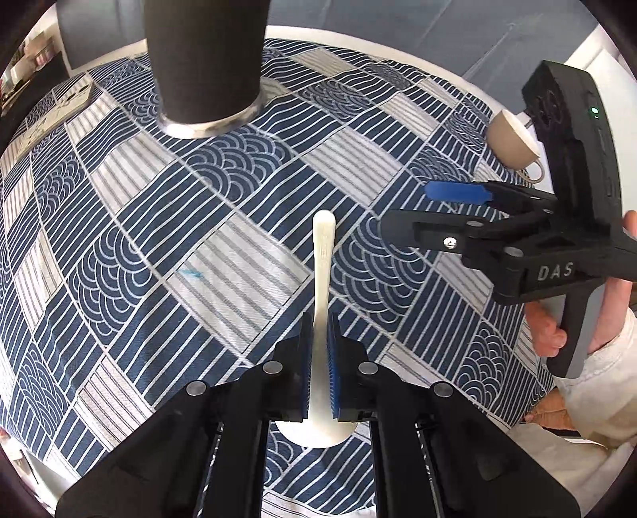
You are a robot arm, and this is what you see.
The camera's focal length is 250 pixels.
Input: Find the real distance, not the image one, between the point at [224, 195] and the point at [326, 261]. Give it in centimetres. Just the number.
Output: 9.7
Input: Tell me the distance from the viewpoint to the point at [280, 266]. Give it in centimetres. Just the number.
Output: 16.6
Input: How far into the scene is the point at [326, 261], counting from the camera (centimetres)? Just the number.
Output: 14.1
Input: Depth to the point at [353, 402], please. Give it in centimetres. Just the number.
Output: 6.4
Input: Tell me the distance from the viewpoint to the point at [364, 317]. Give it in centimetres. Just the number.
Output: 16.9
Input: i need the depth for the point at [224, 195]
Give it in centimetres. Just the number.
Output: 17.4
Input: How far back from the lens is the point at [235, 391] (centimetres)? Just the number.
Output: 6.2
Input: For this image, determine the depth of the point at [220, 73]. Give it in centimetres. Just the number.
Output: 13.9
